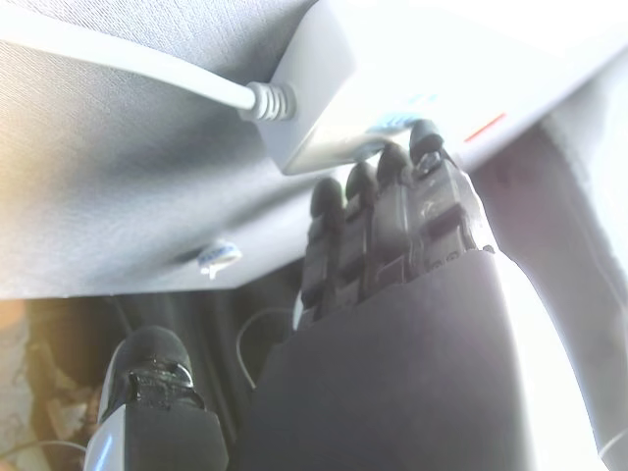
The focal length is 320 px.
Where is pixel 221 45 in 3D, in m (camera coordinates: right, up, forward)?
(-0.037, 0.066, 0.103)

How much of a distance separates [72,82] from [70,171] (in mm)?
49

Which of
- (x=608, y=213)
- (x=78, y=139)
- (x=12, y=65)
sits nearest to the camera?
(x=12, y=65)

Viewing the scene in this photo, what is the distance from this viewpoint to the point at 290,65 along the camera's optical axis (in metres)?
0.113

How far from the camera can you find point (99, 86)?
0.317ft

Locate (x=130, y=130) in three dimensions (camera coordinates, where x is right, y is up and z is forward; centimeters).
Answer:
(-7.7, 4.5, 12.1)

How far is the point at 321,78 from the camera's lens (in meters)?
0.104

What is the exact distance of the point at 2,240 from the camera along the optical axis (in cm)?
14.6

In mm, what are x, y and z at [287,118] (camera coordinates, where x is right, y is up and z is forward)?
(-17, 46, 113)

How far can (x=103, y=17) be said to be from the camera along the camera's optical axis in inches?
3.04

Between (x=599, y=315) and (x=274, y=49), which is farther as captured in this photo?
(x=599, y=315)

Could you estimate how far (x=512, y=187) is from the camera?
668mm

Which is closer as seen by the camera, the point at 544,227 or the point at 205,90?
the point at 205,90

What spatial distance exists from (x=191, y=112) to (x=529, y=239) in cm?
69.2

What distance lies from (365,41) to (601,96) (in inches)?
20.60

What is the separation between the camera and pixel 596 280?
1.902 feet

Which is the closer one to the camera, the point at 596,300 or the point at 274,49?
the point at 274,49

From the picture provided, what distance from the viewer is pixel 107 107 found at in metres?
0.106

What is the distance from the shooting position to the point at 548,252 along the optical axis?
632 millimetres

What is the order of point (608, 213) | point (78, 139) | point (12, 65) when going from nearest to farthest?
point (12, 65) < point (78, 139) < point (608, 213)

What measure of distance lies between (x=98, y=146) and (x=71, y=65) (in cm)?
4.1
